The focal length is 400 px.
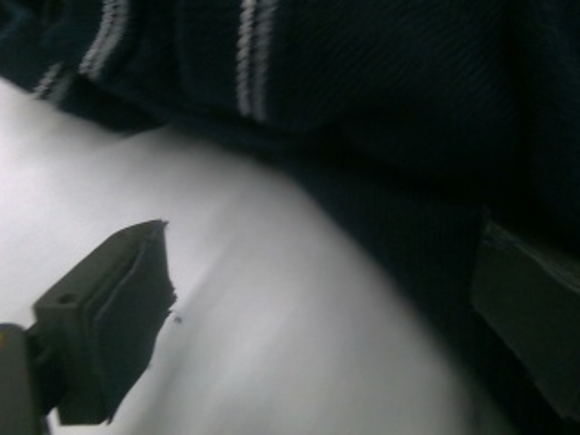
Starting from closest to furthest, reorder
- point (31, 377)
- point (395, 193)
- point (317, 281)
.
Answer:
point (31, 377), point (395, 193), point (317, 281)

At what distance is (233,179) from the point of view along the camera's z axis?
163mm

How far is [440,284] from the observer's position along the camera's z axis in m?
0.11

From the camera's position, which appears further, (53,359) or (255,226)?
(255,226)

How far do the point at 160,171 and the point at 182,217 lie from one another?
0.97 inches

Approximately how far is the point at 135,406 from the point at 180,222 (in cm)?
6.8

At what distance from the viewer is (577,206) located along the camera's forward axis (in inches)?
3.20

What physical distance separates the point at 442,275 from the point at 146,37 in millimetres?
119

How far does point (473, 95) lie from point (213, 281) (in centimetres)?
9.8

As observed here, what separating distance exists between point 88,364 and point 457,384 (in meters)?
0.10

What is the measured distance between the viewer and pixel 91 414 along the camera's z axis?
0.207 feet

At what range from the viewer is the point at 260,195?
16.1 centimetres

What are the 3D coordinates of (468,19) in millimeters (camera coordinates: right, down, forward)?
(36, -40, 80)

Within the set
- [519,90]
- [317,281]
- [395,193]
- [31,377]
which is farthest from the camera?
[317,281]

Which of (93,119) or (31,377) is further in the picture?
(93,119)

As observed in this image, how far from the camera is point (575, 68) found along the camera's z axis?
0.08m

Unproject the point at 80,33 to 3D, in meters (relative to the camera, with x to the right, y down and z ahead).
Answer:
(-0.073, -0.064, 0.135)

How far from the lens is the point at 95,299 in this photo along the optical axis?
63 millimetres

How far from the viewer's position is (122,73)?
0.414 ft

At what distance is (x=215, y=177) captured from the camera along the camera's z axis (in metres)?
0.16

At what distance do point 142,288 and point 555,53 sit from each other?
0.09 m

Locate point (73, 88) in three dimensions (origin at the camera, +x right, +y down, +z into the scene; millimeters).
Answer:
(-86, -51, 154)

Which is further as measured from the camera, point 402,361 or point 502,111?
point 402,361
